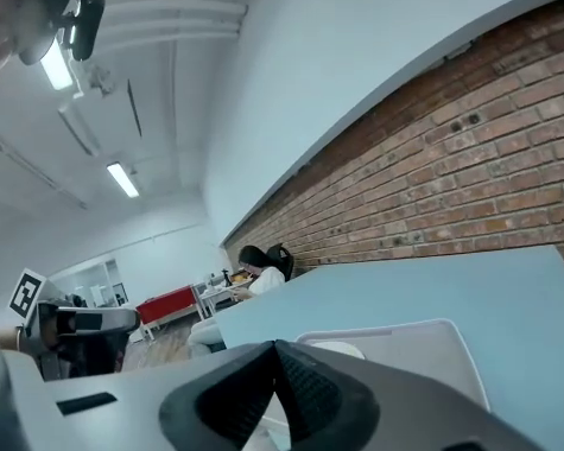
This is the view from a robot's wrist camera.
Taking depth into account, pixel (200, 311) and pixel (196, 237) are 158.7 cm apart.
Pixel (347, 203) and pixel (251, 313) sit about 74.7 cm from each other.
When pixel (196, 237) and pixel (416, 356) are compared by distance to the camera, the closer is pixel (416, 356).
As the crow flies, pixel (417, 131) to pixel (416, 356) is 75.5 cm.
